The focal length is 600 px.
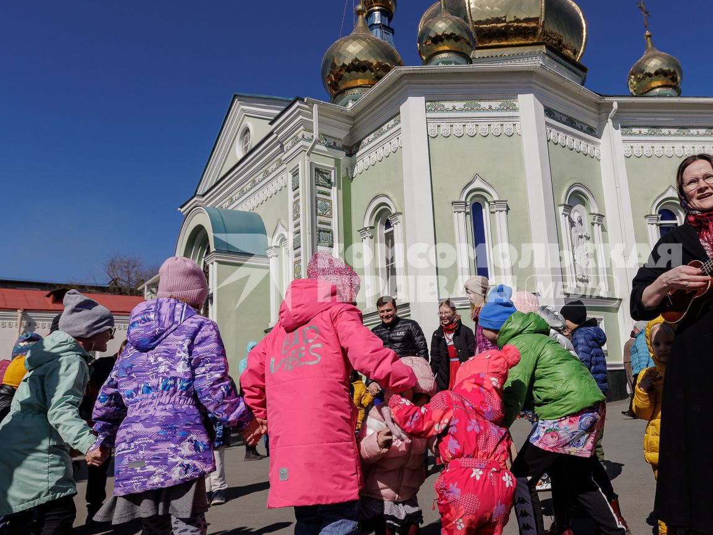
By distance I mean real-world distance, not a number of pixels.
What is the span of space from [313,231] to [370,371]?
39.9 ft

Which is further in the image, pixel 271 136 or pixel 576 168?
pixel 271 136

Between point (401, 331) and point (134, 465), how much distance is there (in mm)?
3907

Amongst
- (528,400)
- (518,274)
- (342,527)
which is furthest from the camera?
(518,274)

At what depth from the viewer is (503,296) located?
3.64 m

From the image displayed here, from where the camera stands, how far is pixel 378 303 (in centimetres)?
647

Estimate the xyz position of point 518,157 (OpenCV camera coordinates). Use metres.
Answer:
(3.74, -2.55, 13.38)

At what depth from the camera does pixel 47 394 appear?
11.7 ft

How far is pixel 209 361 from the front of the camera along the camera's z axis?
2941 mm

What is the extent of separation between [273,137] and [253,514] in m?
12.9

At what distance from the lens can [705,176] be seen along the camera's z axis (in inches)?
102

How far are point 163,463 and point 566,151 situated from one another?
13.2m

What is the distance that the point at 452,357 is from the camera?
683 centimetres

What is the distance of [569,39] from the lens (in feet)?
56.1

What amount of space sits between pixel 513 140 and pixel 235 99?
10118 mm

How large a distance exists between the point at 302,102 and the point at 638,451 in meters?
11.6

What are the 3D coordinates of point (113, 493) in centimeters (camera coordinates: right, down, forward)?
(-103, 98, 275)

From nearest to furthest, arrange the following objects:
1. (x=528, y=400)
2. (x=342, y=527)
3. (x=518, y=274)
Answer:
(x=342, y=527) → (x=528, y=400) → (x=518, y=274)

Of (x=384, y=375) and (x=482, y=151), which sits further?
(x=482, y=151)

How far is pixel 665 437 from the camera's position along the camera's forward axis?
8.19 feet

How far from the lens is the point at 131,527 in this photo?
5.71m

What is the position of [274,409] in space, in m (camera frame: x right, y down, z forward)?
(-0.38, 0.67, 2.91)

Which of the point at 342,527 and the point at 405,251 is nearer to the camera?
the point at 342,527
